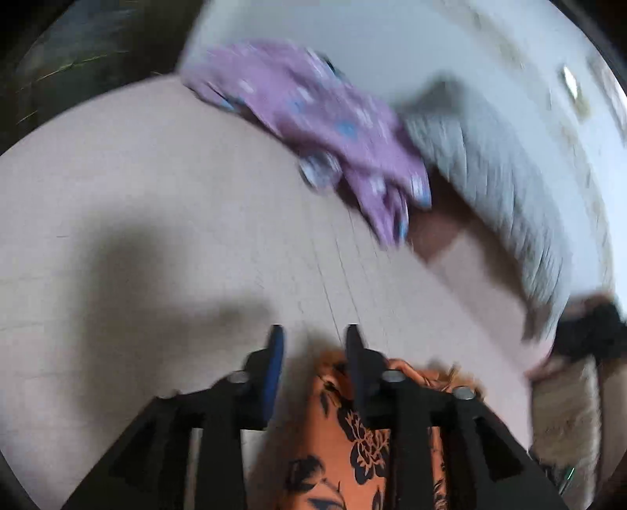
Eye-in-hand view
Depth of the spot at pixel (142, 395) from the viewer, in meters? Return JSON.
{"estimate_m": 0.117}

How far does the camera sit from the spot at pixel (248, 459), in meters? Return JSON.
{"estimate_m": 0.132}

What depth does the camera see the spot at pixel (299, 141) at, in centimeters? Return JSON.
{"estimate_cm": 32.0}

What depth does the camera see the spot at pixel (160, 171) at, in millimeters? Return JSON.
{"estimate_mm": 211}

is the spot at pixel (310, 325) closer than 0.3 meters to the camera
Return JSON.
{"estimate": true}

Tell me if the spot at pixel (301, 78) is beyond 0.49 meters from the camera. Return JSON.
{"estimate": false}

